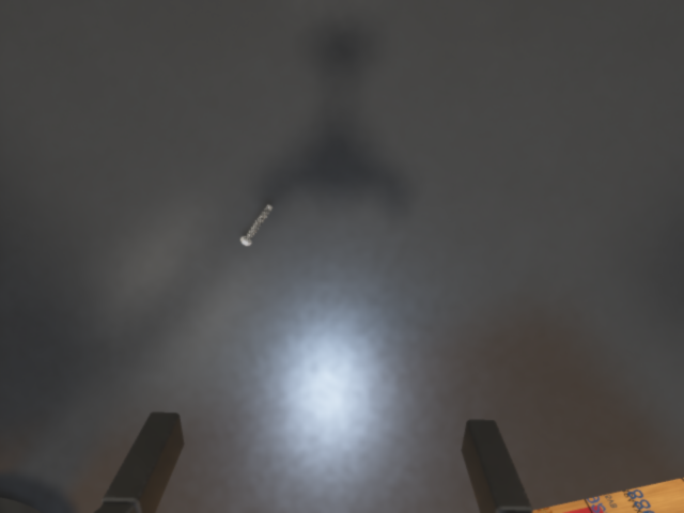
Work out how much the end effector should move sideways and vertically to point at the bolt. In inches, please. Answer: Left: 1.4 inches, up: 1.2 inches.
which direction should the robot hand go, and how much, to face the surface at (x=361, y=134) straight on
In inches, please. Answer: Right: 0.6 inches, up: 2.9 inches.
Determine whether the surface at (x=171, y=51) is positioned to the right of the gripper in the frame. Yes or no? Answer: No.
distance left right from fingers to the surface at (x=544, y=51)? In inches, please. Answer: Right: 3.5 inches.
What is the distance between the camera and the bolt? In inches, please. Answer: Approximately 8.3 inches.
